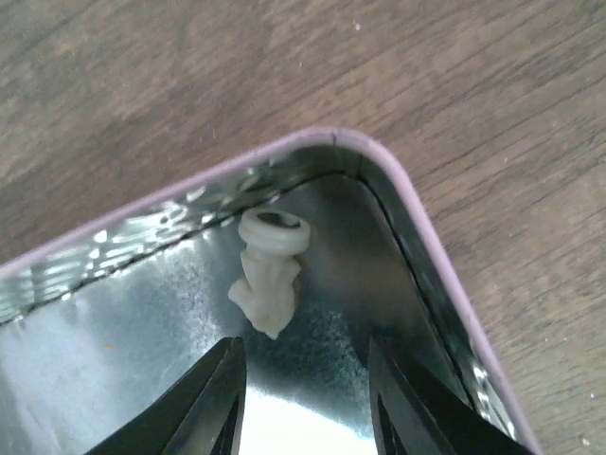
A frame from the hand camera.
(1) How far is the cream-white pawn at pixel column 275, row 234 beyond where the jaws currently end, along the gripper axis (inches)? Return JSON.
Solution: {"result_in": 0.3}
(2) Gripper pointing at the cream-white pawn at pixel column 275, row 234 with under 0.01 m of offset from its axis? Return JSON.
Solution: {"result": false}
